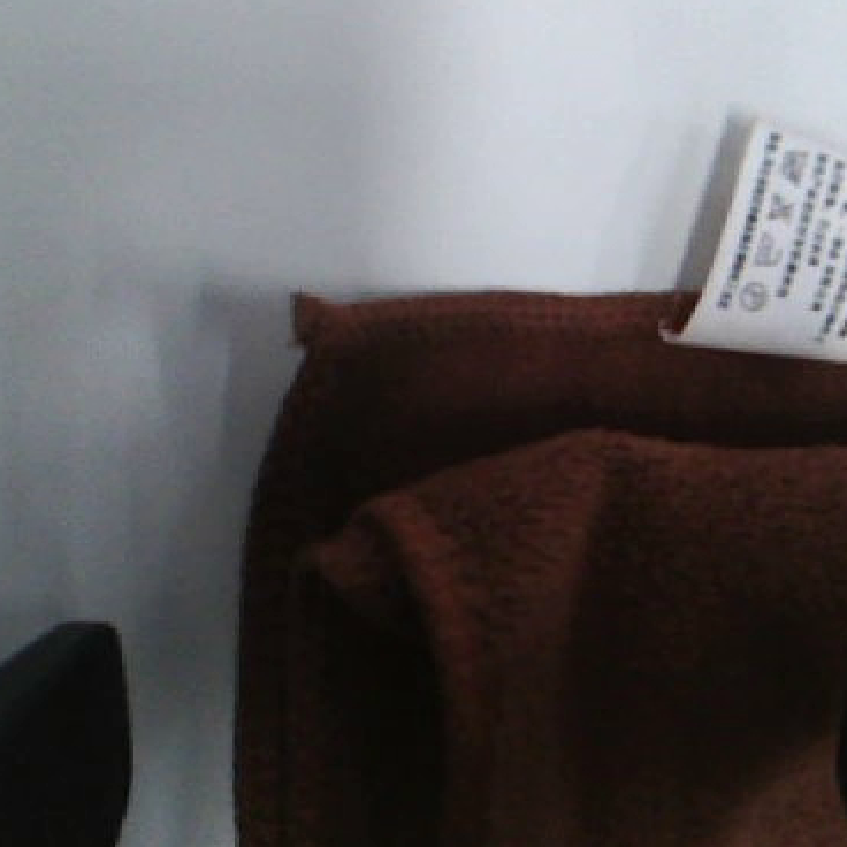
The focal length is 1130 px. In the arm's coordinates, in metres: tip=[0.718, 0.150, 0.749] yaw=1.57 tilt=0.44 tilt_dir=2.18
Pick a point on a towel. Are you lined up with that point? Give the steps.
Towel: pixel (721, 661)
Going straight down, the gripper lands at: (485, 699)
Offset right in the picture ≈ 0.027 m
Offset up in the picture ≈ 0.002 m
Picture right, in the arm's axes = (cos(yaw), sin(yaw)) = (cos(1.57), sin(1.57)) = (0.001, 1.000)
Picture up, in the arm's axes = (-sin(yaw), cos(yaw)) = (-1.000, 0.001)
Move = offset right × picture right + offset up × picture up = 0.027 × (0.001, 1.000) + 0.002 × (-1.000, 0.001) = (-0.002, 0.027) m
New position = tip + move = (0.718, 0.150) + (-0.002, 0.027) = (0.716, 0.177) m
Length of the move = √((-0.002)² + 0.027²) = 0.027 m
Lined up (within 0.02 m)? 0.027 ≥ 0.02, so no
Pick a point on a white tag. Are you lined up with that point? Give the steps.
White tag: pixel (790, 245)
Going straight down, the gripper lands at: (485, 699)
Offset right in the picture ≈ 0.057 m
Offset up in the picture ≈ 0.049 m
Picture right, in the arm's axes = (cos(yaw), sin(yaw)) = (cos(1.57), sin(1.57)) = (0.001, 1.000)
Picture up, in the arm's axes = (-sin(yaw), cos(yaw)) = (-1.000, 0.001)
Move = offset right × picture right + offset up × picture up = 0.057 × (0.001, 1.000) + 0.049 × (-1.000, 0.001) = (-0.049, 0.057) m
New position = tip + move = (0.718, 0.150) + (-0.049, 0.057) = (0.669, 0.207) m
Length of the move = √((-0.049)² + 0.057²) = 0.075 m
Lined up (within 0.02 m)? 0.075 ≥ 0.02, so no
